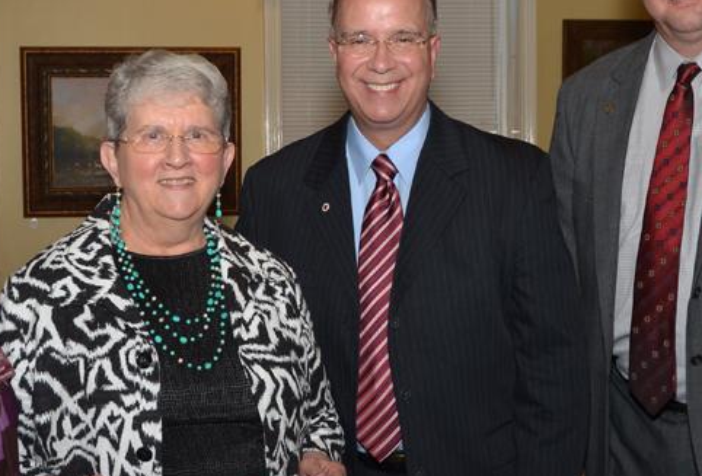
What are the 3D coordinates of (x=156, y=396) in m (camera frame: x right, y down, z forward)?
(-0.33, 0.27, 1.93)

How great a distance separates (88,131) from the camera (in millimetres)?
6091

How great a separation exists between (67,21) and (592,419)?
441cm

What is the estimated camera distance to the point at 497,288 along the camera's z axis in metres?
2.28

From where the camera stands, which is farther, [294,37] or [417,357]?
[294,37]

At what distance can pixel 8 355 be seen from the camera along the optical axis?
1937 mm

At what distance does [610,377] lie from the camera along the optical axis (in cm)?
253

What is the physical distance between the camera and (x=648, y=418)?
246 centimetres

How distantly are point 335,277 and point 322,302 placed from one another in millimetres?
58

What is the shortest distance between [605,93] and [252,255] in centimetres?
94

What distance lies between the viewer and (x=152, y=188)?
2022 millimetres

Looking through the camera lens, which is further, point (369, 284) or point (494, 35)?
point (494, 35)

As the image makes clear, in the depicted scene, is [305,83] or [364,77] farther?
[305,83]

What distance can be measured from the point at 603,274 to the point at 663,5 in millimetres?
585

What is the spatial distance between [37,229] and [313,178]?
4049 millimetres

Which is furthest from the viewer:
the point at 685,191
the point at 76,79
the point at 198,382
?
the point at 76,79

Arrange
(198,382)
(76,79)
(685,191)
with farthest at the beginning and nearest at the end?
1. (76,79)
2. (685,191)
3. (198,382)

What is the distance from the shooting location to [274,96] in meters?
6.24

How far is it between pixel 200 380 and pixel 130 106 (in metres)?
0.50

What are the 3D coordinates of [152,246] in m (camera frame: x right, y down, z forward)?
(-0.37, 0.02, 2.10)

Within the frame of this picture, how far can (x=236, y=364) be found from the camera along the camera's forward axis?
79.7 inches

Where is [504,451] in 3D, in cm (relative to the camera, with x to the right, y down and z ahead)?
(31, 43, 232)

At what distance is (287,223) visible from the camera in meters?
2.42
